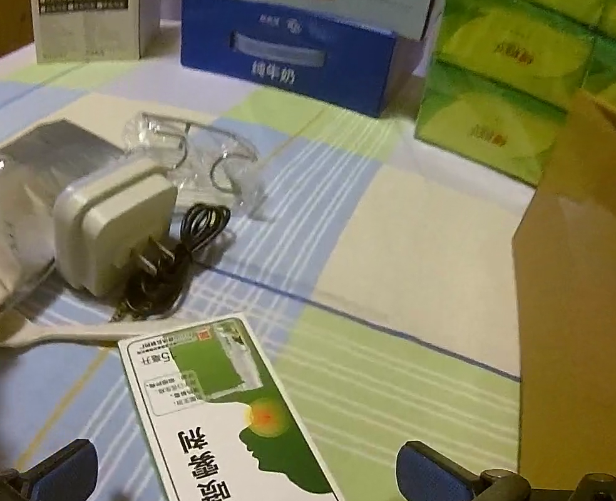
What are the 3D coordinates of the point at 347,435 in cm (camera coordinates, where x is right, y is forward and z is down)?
(1.8, 18.9, 7.8)

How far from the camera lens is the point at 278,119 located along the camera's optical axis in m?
0.405

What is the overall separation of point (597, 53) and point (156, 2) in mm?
466

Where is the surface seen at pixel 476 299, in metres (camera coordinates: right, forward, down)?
(0.102, 0.271, 0.027)

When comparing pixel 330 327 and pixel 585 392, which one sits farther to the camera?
pixel 330 327

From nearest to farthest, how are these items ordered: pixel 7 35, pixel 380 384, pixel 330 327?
pixel 380 384
pixel 330 327
pixel 7 35

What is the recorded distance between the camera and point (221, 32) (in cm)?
44.3

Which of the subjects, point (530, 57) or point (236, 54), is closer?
point (530, 57)

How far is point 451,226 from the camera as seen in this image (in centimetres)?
32.6

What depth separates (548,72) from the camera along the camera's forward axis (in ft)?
1.119

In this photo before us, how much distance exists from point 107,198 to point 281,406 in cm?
12.2

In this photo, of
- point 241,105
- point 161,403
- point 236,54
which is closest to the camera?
point 161,403

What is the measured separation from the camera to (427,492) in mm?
108

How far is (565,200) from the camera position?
0.235 metres

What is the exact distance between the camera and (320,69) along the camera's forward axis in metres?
0.433

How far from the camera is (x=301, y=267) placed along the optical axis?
26.5cm

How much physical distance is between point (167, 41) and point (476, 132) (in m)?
0.397

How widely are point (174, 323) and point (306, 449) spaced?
0.102m

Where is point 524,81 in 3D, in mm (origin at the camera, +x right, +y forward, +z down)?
(187, 355, -150)

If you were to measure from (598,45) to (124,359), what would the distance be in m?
0.407

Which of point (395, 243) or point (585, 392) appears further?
point (395, 243)

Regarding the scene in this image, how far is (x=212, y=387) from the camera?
0.162 meters

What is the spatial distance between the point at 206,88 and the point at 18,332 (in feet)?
1.057
